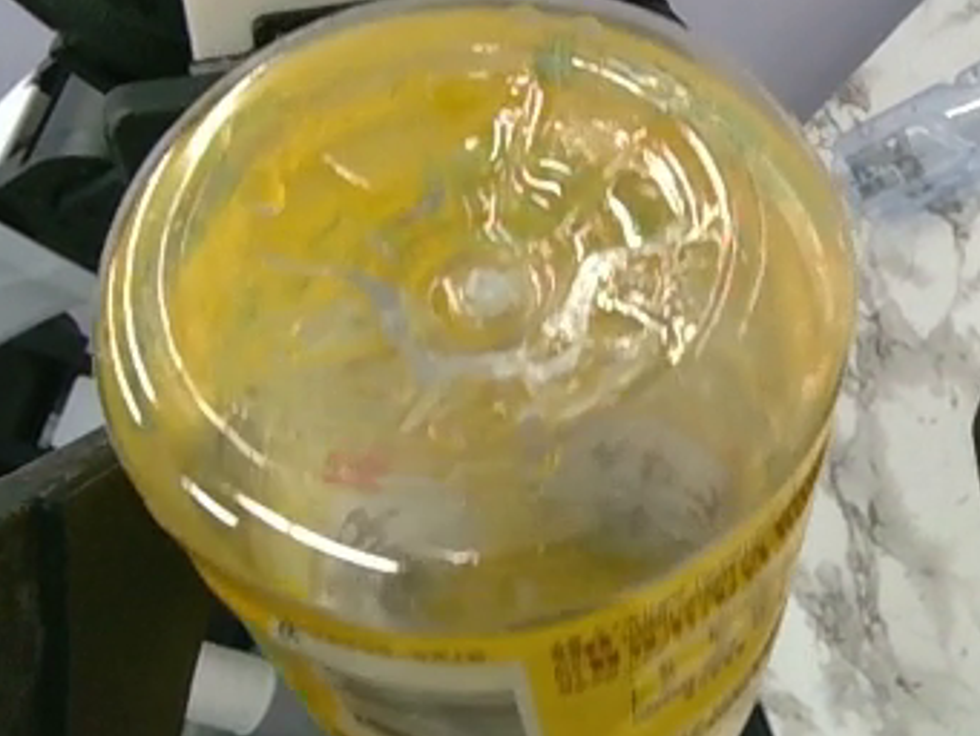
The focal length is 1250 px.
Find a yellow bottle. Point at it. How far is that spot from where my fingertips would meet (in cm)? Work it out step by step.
Where the fingertips would meet: at (604, 392), depth ≈ 14.9 cm
Yellow bottle: at (478, 265), depth ≈ 10.7 cm
Forward = object depth - fingertip depth = 10.7 - 14.9 = -4.2 cm
Right of the fingertips ≈ -0.9 cm
Down from the fingertips ≈ -1.6 cm
Distance = √(forward² + right² + down²) = √((-4.2)² + (-0.9)² + (-1.6)²) = 4.6 cm
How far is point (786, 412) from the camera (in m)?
0.10
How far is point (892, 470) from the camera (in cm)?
63.0
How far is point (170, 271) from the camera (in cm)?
10.8
